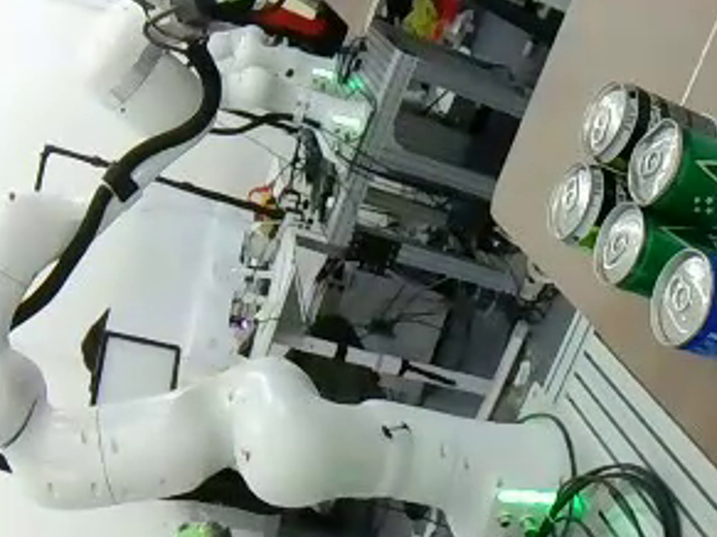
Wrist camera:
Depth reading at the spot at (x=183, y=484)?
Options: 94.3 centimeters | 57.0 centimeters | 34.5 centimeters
94.3 centimeters
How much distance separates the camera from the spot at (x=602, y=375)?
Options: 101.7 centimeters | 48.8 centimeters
101.7 centimeters
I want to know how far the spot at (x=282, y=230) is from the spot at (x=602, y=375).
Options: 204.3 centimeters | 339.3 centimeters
204.3 centimeters
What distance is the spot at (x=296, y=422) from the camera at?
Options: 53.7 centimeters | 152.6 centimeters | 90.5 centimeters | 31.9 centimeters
90.5 centimeters
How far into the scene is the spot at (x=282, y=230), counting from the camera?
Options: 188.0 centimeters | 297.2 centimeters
297.2 centimeters
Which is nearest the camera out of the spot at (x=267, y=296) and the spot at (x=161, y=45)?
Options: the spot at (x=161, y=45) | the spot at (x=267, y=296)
the spot at (x=161, y=45)
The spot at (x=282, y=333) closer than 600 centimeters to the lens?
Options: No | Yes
Yes
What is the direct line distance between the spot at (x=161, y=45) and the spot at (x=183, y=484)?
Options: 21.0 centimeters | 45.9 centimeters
45.9 centimeters
